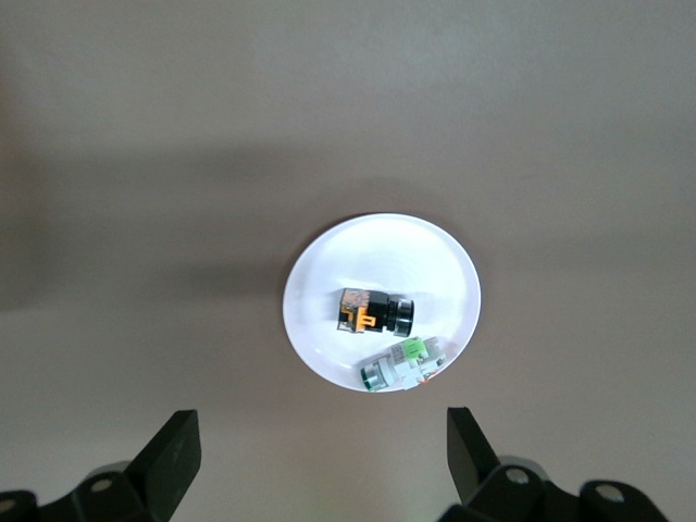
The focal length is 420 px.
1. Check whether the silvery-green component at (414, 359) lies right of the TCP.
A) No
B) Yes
B) Yes
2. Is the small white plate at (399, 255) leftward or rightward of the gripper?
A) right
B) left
A) right
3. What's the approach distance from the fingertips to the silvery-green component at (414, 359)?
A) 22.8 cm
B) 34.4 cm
A) 22.8 cm
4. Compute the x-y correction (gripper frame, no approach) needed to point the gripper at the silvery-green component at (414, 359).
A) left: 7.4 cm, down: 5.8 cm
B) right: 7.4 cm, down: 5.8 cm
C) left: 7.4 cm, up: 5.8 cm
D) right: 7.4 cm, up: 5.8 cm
B) right: 7.4 cm, down: 5.8 cm
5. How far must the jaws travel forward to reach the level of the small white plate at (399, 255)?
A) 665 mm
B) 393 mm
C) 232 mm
C) 232 mm
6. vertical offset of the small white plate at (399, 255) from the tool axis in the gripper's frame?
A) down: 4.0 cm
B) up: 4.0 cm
B) up: 4.0 cm
